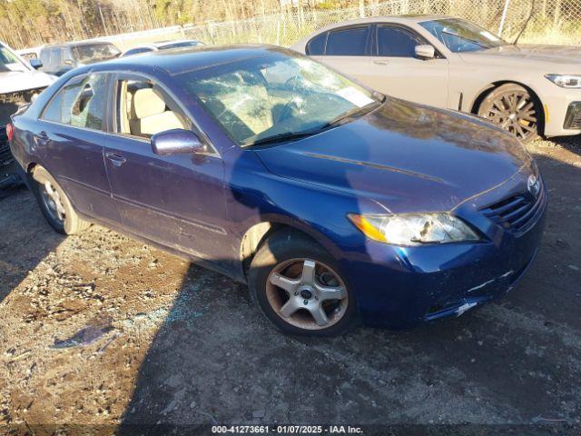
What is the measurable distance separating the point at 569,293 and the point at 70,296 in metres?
3.60

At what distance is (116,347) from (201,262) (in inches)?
30.3

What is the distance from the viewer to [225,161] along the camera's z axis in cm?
268

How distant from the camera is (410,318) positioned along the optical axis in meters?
2.33

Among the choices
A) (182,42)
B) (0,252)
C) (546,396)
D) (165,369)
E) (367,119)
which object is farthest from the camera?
(182,42)

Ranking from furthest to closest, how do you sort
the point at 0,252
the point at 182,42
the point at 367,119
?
the point at 182,42, the point at 0,252, the point at 367,119

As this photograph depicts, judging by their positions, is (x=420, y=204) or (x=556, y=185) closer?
(x=420, y=204)

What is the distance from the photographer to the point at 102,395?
2531 millimetres

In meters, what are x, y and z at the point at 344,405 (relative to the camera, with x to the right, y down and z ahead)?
(0.28, 0.96, 2.27)

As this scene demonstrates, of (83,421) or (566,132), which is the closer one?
(83,421)

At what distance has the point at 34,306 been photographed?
3.46 metres

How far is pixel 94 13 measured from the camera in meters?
42.8

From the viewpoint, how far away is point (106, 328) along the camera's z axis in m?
3.08

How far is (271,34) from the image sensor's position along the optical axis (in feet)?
56.7

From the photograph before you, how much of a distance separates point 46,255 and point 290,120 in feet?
9.12

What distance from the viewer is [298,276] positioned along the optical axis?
2.70 m

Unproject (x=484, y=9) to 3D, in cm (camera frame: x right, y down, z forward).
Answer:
(470, -505, 1074)

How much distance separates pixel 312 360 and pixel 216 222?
1031mm

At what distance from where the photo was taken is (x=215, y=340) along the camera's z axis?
9.27 ft

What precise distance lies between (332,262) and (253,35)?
18.1 m

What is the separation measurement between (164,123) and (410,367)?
231 centimetres

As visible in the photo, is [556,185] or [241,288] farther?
[556,185]

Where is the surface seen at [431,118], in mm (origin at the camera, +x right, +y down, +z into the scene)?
(1026, -723, 3219)
